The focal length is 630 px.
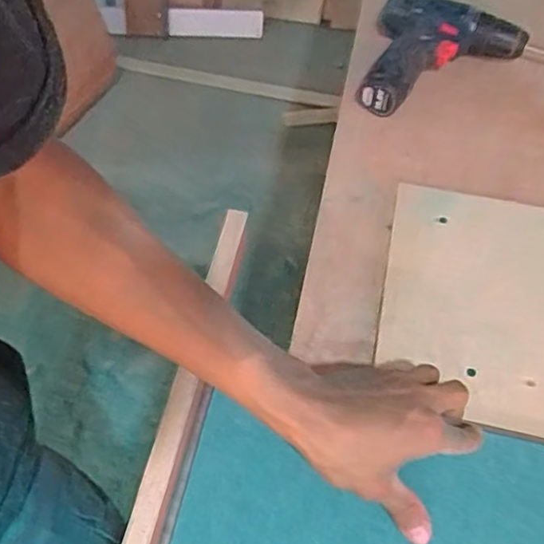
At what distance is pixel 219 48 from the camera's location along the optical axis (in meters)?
2.054

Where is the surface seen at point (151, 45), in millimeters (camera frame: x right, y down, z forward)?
(-402, -744, 2054)

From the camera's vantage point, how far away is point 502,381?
1.755ft

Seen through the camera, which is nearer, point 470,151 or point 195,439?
point 195,439

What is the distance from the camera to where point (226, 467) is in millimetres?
465

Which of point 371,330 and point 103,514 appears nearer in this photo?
point 371,330

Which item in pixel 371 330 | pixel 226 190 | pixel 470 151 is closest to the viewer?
pixel 371 330

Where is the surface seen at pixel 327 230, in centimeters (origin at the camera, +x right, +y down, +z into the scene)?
(5.2, -4.0, 61.7)

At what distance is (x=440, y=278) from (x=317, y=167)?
1.193 meters

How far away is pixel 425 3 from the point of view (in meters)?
0.745

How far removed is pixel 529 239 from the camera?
616 millimetres

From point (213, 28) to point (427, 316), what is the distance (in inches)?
67.74

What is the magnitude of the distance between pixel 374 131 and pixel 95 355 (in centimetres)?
94.3

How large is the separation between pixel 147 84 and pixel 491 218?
1.577 meters

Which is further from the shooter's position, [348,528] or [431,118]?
[431,118]

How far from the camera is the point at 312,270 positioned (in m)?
0.596

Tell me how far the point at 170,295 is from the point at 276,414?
9.9 centimetres

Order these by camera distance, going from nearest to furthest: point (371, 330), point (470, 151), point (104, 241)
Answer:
point (104, 241) < point (371, 330) < point (470, 151)

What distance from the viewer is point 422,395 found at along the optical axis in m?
0.426

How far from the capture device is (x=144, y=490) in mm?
412

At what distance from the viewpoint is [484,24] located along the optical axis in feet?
2.399

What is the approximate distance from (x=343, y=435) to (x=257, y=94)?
166.3 centimetres

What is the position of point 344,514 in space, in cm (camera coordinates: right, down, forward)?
(5.1, 17.4, 45.3)
